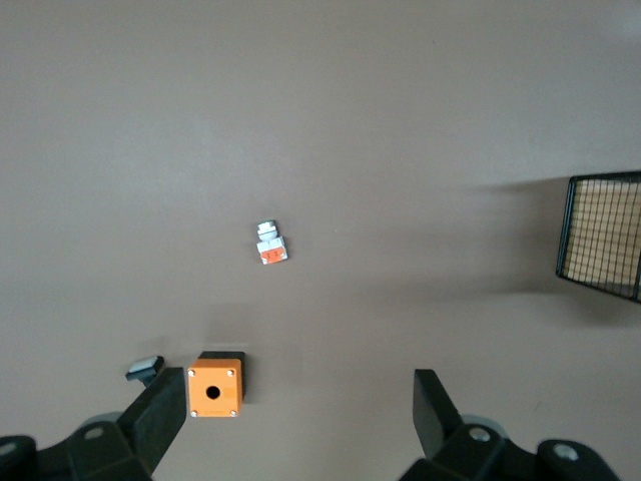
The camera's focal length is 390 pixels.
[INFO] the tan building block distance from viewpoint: Tan building block not visible.
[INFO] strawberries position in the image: Strawberries not found.
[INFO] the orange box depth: 58cm.
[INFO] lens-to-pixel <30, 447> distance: 10cm.
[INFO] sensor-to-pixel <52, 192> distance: 59cm.
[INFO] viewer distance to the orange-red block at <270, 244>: 58cm.
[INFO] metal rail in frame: No.
